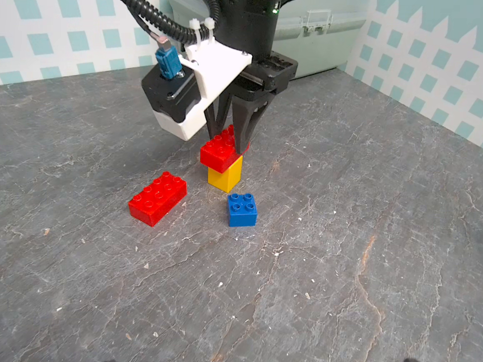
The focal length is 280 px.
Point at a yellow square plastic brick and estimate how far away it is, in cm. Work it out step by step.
Location: (224, 175)
Edges: (209, 183), (241, 172)
Span in pixels = sqrt((241 - 209)**2 + (183 - 172)**2) = 34 px
Physical span ~ 4.4 cm
Depth = focal length * physical span / span in pixels = 280 * 4.4 / 34 = 36.2 cm
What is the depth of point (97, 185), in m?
0.343
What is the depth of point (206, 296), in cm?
26.5
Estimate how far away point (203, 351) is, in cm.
23.4
